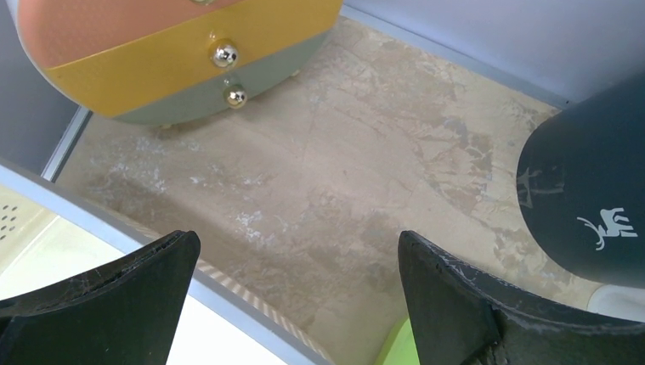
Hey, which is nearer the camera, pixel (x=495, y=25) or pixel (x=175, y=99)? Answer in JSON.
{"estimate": "pixel (x=175, y=99)"}

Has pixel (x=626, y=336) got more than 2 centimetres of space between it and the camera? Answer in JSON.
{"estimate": true}

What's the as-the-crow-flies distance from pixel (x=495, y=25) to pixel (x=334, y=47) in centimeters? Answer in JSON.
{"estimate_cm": 19.0}

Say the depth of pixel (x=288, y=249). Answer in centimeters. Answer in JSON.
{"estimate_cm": 39.6}

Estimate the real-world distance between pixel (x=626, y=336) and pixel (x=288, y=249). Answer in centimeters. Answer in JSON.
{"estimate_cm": 36.3}

